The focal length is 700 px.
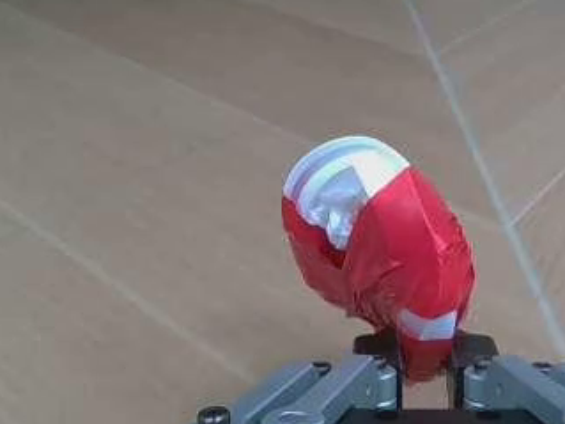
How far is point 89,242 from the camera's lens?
34.1cm

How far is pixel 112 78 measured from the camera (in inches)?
18.81

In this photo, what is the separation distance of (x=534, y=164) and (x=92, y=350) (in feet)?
0.789

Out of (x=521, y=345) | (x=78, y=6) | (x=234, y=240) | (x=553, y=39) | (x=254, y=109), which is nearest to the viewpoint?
(x=521, y=345)

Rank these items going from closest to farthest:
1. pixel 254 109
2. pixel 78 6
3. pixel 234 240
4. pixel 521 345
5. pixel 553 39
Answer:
pixel 521 345, pixel 234 240, pixel 254 109, pixel 553 39, pixel 78 6

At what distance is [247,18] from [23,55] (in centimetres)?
16.3

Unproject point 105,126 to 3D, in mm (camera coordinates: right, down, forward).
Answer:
(-103, -51, 428)

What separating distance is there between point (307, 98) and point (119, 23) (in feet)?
0.635

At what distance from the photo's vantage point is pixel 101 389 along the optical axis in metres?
0.272

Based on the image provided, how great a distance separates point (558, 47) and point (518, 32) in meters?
0.035

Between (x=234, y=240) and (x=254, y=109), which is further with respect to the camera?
(x=254, y=109)

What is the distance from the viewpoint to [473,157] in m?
0.377

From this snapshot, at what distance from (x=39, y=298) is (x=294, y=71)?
233 mm

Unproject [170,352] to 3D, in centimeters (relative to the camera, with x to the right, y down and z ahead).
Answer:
(-4.3, 5.5, 28.3)

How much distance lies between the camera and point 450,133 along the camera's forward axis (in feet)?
1.308

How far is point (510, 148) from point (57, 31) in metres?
0.357

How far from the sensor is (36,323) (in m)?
0.302

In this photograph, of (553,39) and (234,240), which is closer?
(234,240)

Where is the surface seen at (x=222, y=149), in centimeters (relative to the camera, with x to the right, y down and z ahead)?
(-3.3, -3.5, 40.0)

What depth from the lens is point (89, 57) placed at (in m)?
0.508

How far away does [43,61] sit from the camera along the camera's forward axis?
50.6cm

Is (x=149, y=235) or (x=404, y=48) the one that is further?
(x=404, y=48)

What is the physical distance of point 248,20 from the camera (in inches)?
21.53
